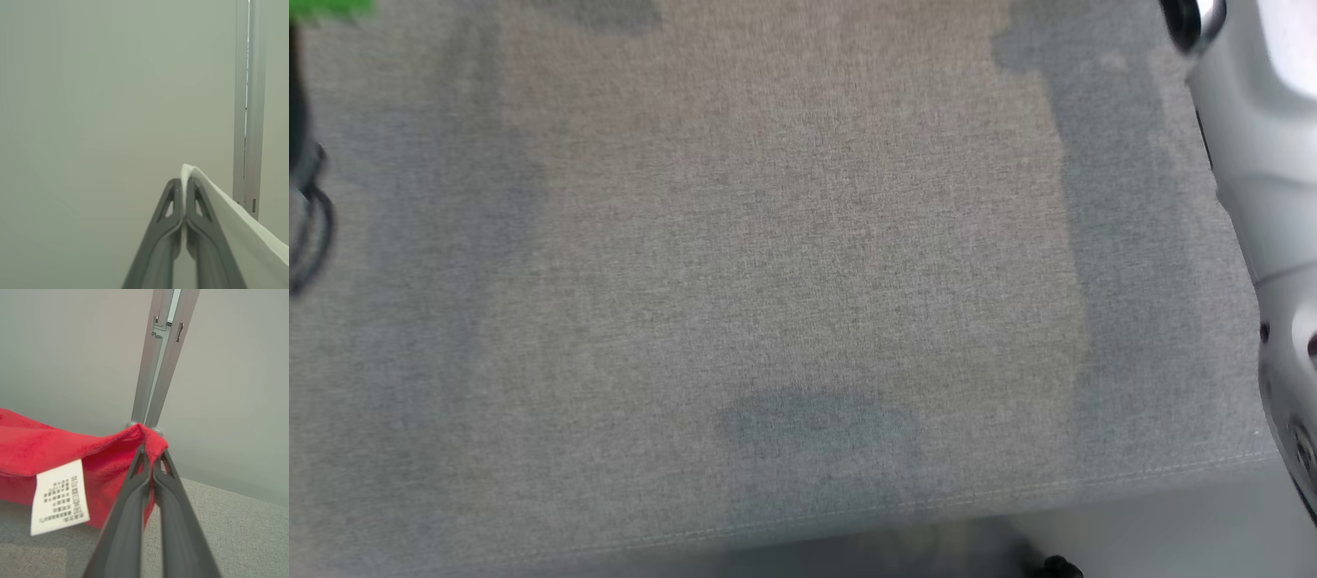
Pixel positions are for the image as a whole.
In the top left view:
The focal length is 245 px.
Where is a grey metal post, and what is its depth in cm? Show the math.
Location: (252, 100)
Opposite edges: (235, 109), (264, 110)
Apparent size = √((264 − 235)² + (110 − 109)²) = 29 px
Actual size ≈ 6.7 cm
Distance from the camera = focal length × actual size / apparent size = 245 × 6.7 / 29 = 56.6 cm
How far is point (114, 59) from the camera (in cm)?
46.6
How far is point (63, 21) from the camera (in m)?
0.432
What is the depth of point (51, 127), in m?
0.459
